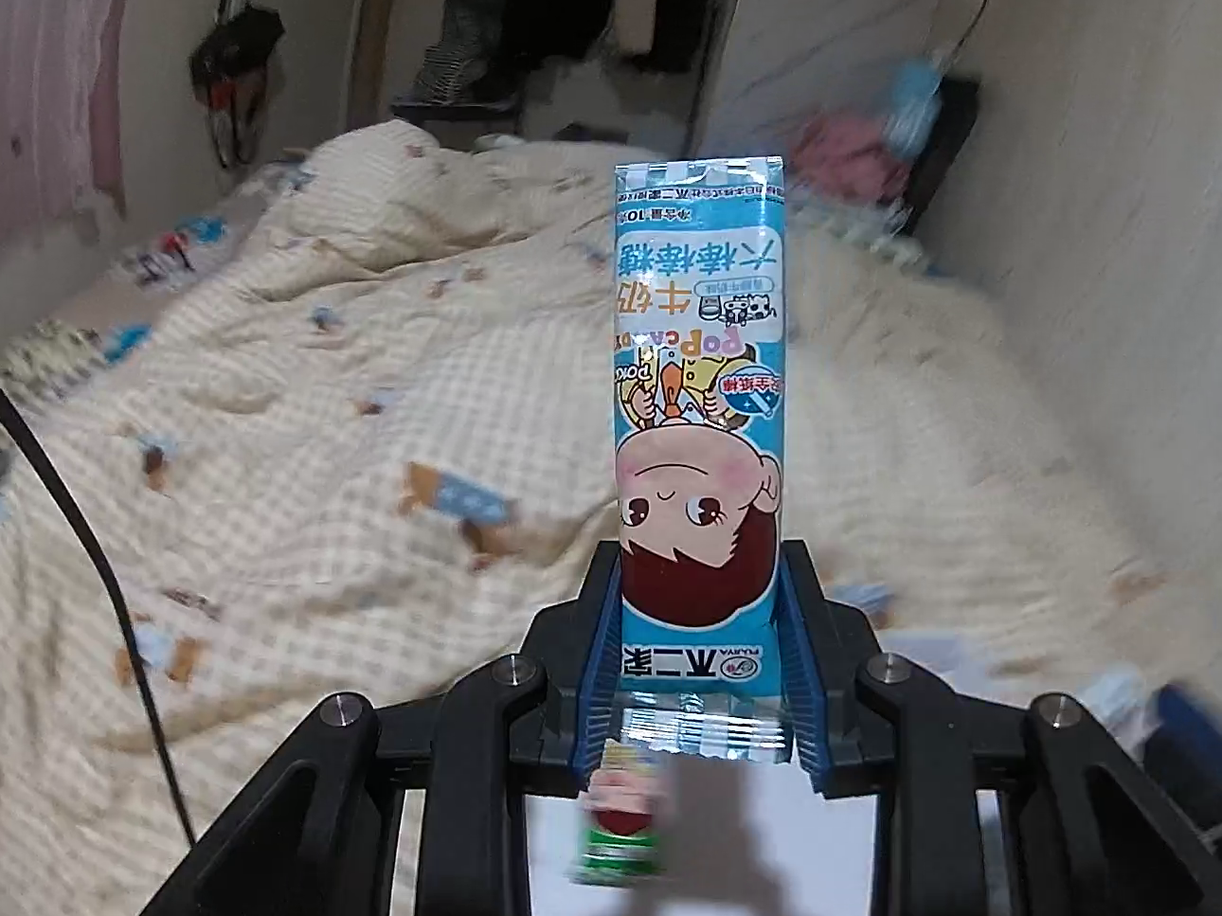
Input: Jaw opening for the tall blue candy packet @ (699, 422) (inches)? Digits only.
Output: 1.3
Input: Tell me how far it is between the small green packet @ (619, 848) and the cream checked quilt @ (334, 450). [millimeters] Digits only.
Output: 328
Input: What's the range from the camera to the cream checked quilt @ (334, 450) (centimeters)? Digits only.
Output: 36.6
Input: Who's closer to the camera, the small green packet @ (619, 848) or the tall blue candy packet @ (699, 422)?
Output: tall blue candy packet
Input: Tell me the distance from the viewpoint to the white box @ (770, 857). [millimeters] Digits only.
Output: 209
